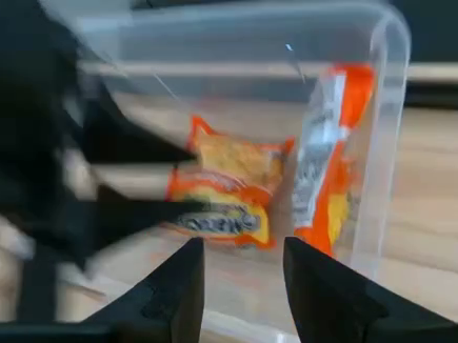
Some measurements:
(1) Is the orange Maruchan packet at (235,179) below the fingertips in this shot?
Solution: No
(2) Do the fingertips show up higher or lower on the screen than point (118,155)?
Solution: Lower
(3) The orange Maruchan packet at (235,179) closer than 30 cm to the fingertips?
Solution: Yes
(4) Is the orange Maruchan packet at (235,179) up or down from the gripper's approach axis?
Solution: Down
